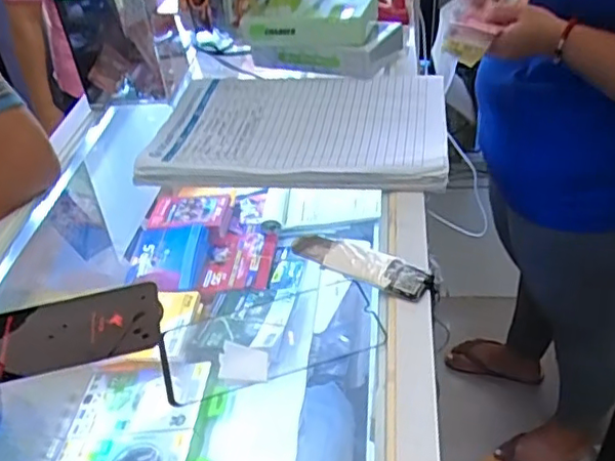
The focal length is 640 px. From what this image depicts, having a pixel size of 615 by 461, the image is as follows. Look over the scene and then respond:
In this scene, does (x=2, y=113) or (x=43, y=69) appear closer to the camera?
(x=2, y=113)

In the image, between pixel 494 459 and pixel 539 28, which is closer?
pixel 539 28

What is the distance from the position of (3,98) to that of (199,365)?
0.358 metres

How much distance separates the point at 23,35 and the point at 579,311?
4.866 ft

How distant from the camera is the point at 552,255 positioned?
1.151 meters

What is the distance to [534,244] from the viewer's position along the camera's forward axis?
1.147 m

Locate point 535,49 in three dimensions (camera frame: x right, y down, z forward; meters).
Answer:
(0.365, -0.290, 1.023)

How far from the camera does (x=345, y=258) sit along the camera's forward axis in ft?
1.652

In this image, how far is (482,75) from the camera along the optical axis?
99.8 centimetres

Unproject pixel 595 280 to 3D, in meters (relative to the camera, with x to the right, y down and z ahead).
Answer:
(0.538, 0.093, 1.197)

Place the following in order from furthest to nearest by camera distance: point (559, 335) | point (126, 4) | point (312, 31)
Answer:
point (559, 335) > point (126, 4) > point (312, 31)

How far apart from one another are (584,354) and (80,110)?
112.5cm

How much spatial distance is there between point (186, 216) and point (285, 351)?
1.075ft

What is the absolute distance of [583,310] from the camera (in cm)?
127.4

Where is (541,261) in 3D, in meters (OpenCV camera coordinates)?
(0.433, 0.058, 1.180)

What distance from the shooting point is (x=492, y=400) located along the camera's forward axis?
1.705 meters

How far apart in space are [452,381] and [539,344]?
0.824 ft

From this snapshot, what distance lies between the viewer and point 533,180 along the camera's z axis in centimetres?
105.7

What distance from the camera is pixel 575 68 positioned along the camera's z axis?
2.953 feet

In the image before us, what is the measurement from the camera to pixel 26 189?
2.006 feet

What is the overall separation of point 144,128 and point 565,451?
124.9 cm

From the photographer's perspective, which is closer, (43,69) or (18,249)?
(18,249)

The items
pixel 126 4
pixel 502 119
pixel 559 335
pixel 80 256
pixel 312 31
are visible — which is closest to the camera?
pixel 312 31
